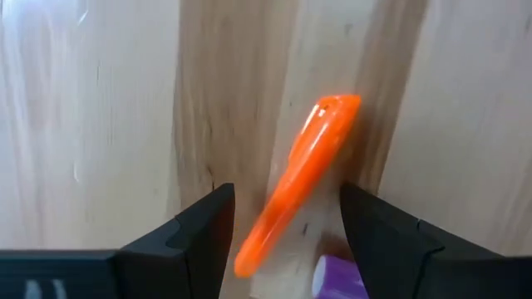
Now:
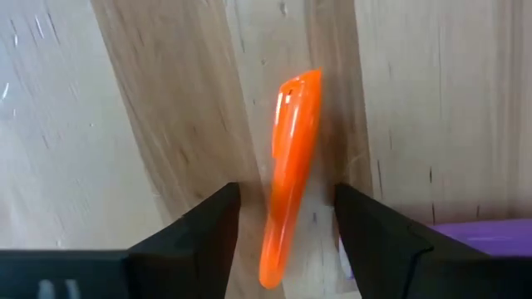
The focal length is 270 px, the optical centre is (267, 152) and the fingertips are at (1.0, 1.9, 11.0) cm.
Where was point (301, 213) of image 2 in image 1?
[294, 221]
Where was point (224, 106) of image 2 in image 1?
[262, 102]
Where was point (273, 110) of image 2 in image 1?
[302, 119]
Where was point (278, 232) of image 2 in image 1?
[264, 233]
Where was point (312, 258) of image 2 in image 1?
[289, 265]
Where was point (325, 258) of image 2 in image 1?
[300, 269]
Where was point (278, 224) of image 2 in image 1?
[266, 227]
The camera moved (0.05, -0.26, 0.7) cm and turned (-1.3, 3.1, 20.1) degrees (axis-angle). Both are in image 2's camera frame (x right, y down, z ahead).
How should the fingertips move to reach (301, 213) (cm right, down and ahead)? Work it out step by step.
Same point in image 1: (294, 221)
Lens distortion: small
Corrected for the turn = (294, 221) rotated by (1.3, -3.1, -20.1) degrees = (300, 203)
Parallax in y = 203 − 213 = -10 px
Pixels from centre = 203 − 152 = 51 px
Depth = (focal length × move down − pixels from centre × move ahead) / parallax = (270 × (-0.26) − 51 × 0.7) / (-10) = (-70.2 − 35.7) / (-10) = -105.9 / (-10) = 10.6 cm
Right of the camera = (x − centre x) × depth / focal length = (301 − 267) × 10.6 / 270 = 1.3 cm
Down from the camera = (y − centre y) × depth / focal length = (213 − 152) × 10.6 / 270 = 2.4 cm
Offset = (right, down, depth) − fingertips = (1.3, 2.4, 10.6) − (1.0, 1.9, 11.0) = (0.3, 0.5, -0.4) cm
Would closing now pinch that exact spot? yes
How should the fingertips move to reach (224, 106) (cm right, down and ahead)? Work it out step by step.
Same point in image 1: (262, 102)
Lens distortion: small
Corrected for the turn = (262, 102) rotated by (1.3, -3.1, -20.1) degrees = (229, 103)
Parallax in x = 229 − 224 = 5 px, too small to triangulate
Depth by eye ≈ 9.0 cm
Right of the camera = (x − centre x) × depth / focal length = (224 − 267) × 9.0 / 270 = -1.4 cm
Down from the camera = (y − centre y) × depth / focal length = (106 − 152) × 9.0 / 270 = -1.5 cm
Offset = (right, down, depth) − fingertips = (-1.4, -1.5, 9.0) − (1.0, 1.9, 11.0) = (-2.4, -3.4, -2.0) cm
Would closing now pinch that exact spot? no
